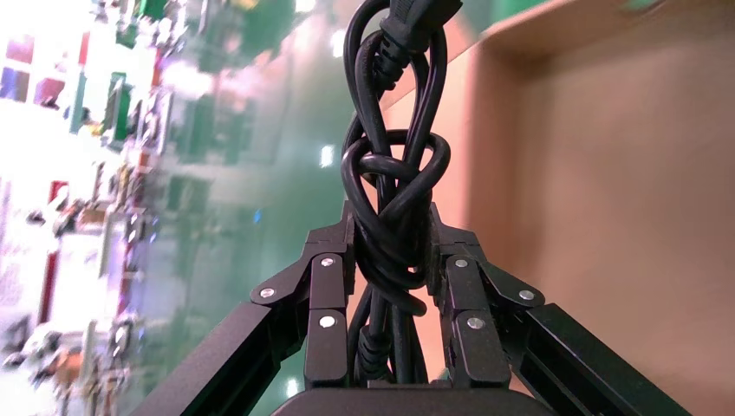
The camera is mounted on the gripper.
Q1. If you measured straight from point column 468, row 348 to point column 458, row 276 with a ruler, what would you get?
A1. 28 millimetres

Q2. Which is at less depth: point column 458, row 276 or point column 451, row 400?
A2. point column 451, row 400

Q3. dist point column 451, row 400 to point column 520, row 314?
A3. 43 millimetres

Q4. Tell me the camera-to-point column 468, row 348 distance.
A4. 85 millimetres

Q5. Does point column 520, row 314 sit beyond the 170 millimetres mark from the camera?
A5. no

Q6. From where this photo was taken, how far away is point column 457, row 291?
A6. 103 millimetres

